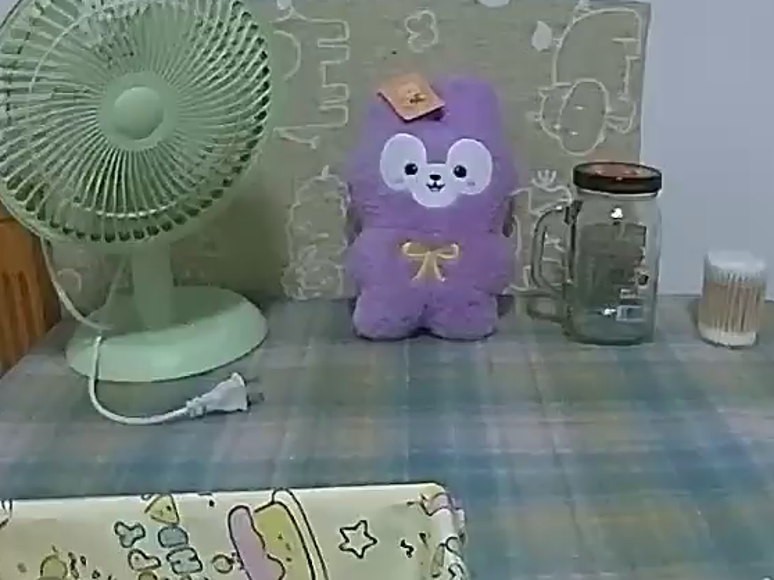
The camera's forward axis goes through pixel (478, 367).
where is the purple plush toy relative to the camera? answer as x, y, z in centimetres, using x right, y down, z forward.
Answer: (-4.7, -12.2, 66.5)
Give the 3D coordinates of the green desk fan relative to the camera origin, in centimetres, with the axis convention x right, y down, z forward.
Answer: (-23.8, -21.4, 48.7)
